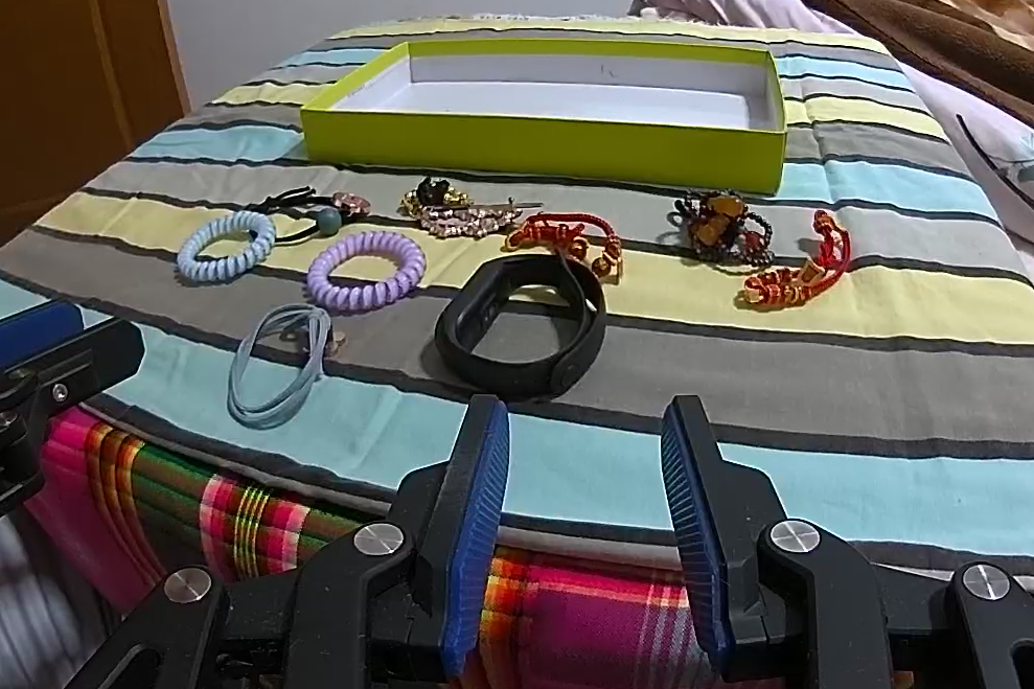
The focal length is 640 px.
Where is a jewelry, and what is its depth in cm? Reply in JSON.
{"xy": [366, 244], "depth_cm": 28.2}
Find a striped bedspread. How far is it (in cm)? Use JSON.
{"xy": [912, 409], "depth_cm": 19.3}
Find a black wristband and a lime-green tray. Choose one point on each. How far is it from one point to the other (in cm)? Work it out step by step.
Black wristband: pixel (477, 304), depth ~ 22.9 cm
Lime-green tray: pixel (424, 83), depth ~ 48.3 cm
Difference across the image ~ 17.5 cm
Depth difference = 48.3 - 22.9 = 25.4 cm
Total distance = sqrt(difference across the image**2 + depth difference**2) = sqrt(17.5**2 + 25.4**2) = 30.8 cm
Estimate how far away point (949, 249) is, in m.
0.269
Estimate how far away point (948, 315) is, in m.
0.231
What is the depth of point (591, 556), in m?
0.153
